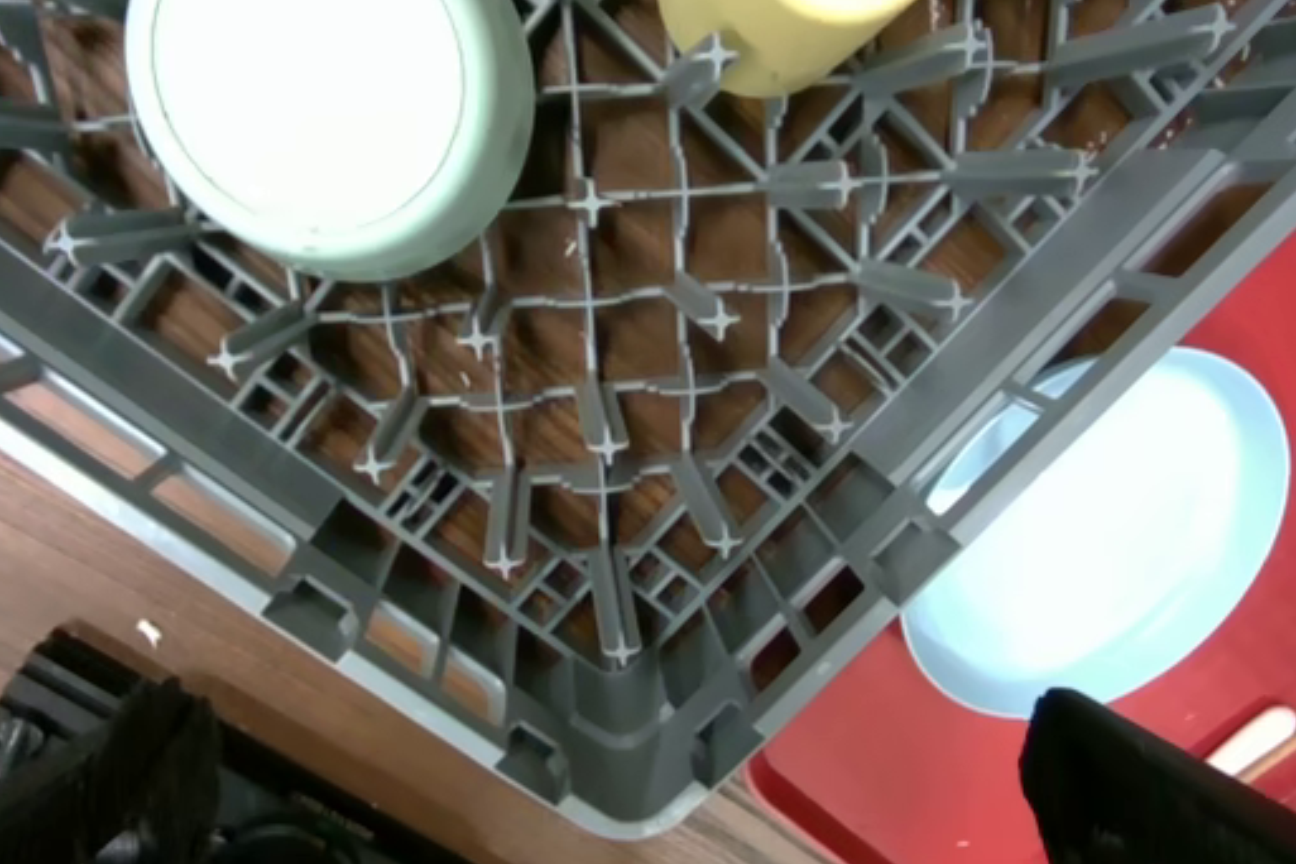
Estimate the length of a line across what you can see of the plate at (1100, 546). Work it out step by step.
Real span ≈ 19.4 cm
Edge pixels: (970, 709), (1274, 405)
Span in the image = √((1274 − 970)² + (709 − 405)²) = 430 px
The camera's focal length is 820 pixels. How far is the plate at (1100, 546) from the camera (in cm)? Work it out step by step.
Depth = focal length × real span / span in the image = 820 × 19.4 / 430 = 37.0 cm
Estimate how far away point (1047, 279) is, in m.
0.31
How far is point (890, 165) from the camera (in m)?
0.32
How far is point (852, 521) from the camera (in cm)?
32.0
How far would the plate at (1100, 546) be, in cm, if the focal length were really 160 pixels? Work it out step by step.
Depth = focal length × real span / span in the image = 160 × 19.4 / 430 = 7.2 cm
